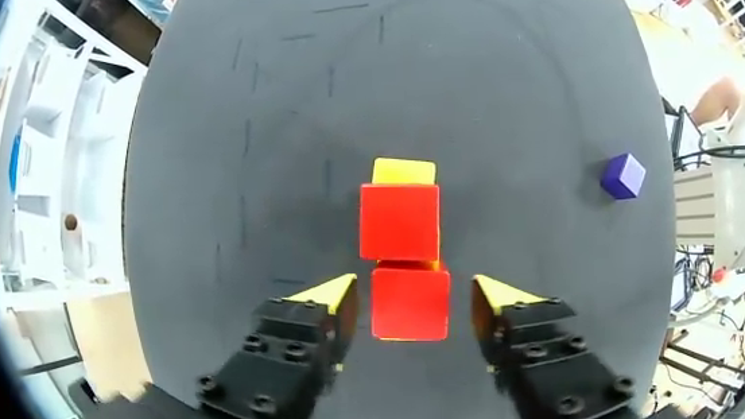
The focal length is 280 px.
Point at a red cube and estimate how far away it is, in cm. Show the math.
Position in the image: (398, 222)
Opposite edges: (360, 222), (438, 222)
Size in the image = 438 - 360 = 78 px
Real size ~ 3.0 cm
Depth = focal length * real size / size in the image = 280 * 3.0 / 78 = 10.8 cm
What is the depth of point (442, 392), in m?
0.20
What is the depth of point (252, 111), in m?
0.24
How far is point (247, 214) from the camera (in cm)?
22.2
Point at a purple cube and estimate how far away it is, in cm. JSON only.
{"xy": [623, 178], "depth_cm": 19.9}
